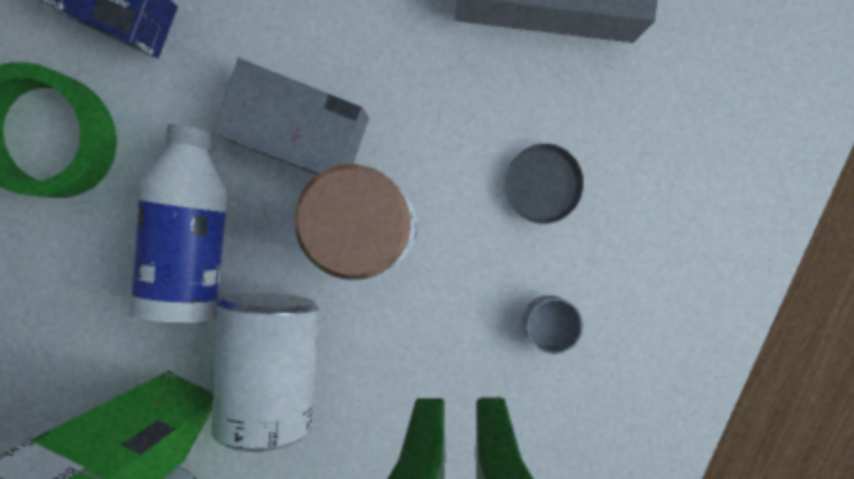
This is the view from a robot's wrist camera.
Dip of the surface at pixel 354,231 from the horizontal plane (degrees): 0
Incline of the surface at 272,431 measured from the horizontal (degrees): 29
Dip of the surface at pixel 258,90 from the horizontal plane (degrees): 0
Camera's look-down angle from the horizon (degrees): 88
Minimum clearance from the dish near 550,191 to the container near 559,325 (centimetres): 6
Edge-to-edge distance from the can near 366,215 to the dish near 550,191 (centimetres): 8
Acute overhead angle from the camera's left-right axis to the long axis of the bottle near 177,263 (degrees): 82
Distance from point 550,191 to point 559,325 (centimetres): 12
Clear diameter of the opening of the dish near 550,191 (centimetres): 7
